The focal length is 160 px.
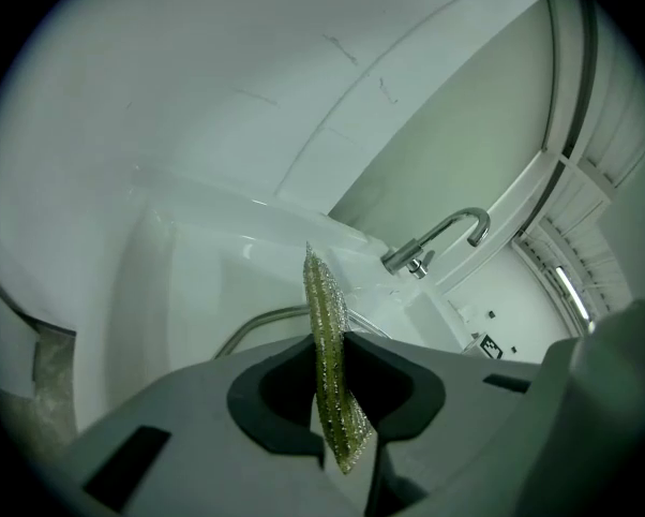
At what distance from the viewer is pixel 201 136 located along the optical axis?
0.119m

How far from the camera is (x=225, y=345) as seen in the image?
0.340 feet

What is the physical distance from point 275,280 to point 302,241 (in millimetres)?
87

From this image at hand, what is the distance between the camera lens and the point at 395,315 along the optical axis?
554 millimetres

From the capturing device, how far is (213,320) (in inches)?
4.46

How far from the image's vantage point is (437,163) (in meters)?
0.444

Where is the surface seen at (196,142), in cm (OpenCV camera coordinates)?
(-13.0, -11.8, 12.0)

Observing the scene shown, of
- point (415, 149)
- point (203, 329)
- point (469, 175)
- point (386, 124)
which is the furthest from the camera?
point (469, 175)

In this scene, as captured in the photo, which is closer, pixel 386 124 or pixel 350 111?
pixel 350 111

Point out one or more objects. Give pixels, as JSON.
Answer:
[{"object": "bright strip light", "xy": [573, 285]}]

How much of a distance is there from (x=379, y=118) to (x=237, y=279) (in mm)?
259

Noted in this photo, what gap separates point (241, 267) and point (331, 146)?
18.1cm

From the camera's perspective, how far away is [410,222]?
2.201 ft

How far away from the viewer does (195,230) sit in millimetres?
151

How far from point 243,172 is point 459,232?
5.357 feet

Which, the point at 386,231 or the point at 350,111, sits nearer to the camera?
the point at 350,111

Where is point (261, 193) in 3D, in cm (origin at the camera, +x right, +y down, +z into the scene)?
(-7.7, -8.2, 19.1)

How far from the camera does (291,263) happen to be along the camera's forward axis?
22.3 centimetres
